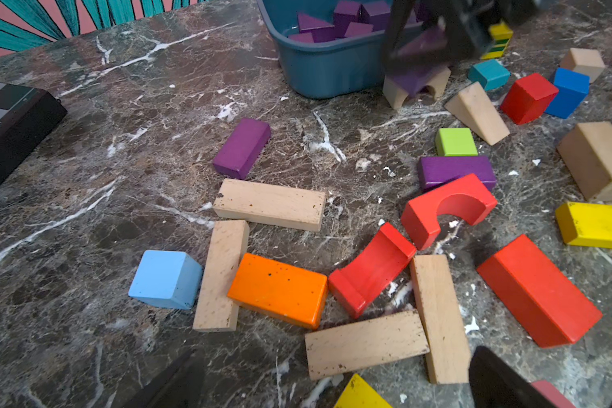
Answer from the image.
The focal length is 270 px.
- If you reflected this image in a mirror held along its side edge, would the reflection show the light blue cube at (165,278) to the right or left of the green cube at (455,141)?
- Right
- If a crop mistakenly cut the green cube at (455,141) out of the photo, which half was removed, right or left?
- Right
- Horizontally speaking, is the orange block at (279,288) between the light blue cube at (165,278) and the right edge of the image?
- Yes
